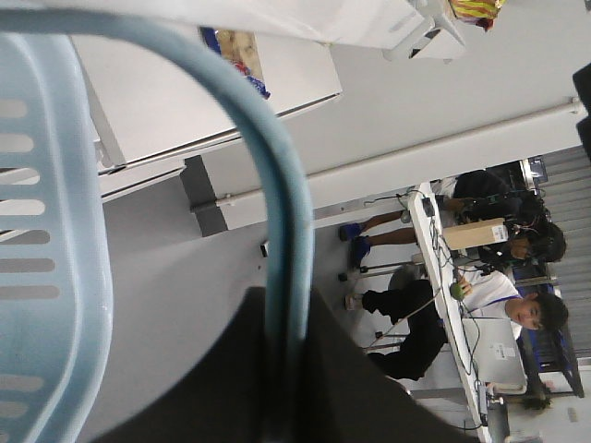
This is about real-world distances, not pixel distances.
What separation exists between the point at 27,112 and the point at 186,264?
1.516 metres

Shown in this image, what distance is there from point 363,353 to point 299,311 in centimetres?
1.6

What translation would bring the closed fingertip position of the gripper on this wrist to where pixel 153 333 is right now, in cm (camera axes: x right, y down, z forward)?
(-42.3, 40.3, 136.6)

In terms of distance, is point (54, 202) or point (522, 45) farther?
point (522, 45)

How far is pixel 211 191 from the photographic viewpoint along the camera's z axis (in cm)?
179.2

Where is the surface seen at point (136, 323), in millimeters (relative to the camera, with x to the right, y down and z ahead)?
(-460, 384, 1427)

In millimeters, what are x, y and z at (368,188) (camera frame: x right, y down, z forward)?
(274, -36, 1491)

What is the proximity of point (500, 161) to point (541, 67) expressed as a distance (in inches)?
10.47

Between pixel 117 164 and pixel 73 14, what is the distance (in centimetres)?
40.2

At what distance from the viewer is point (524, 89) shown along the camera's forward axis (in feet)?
3.943

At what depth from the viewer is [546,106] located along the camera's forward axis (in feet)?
3.961

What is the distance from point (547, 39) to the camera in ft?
3.712

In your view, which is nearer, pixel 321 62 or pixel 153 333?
pixel 321 62

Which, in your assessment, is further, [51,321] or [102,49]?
[102,49]

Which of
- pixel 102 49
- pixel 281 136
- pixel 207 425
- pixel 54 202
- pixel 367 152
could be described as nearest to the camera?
pixel 207 425

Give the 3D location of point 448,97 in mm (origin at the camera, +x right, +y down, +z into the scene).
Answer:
(451, -283, 1271)

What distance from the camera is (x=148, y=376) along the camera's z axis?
1.442m

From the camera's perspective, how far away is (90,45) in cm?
46.0

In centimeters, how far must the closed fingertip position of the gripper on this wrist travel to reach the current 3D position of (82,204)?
16.6

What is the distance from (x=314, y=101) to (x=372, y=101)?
1.180 feet

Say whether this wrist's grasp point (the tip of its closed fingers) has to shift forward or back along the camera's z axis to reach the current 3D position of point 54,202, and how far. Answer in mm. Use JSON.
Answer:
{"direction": "forward", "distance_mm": 117}

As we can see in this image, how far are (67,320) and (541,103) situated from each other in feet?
4.184

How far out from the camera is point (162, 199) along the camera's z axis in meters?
1.638

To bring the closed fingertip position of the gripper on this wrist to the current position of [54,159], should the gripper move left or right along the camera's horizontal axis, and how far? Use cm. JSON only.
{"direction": "left", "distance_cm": 11.6}

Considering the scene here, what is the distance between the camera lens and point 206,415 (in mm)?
63

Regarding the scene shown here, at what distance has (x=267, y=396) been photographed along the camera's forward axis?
0.083 meters

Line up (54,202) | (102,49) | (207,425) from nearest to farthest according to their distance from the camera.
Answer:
(207,425), (54,202), (102,49)
